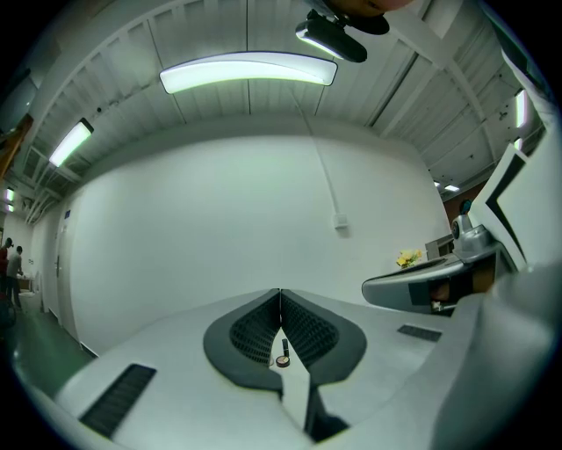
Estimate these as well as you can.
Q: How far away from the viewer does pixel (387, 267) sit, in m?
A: 0.783 m
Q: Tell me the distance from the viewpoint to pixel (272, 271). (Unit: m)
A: 0.733 m
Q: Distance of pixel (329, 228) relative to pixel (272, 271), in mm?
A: 451 mm
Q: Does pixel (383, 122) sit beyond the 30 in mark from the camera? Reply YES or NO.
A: YES
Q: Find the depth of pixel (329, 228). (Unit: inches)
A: 33.0 in
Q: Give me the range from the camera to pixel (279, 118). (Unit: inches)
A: 46.0 in
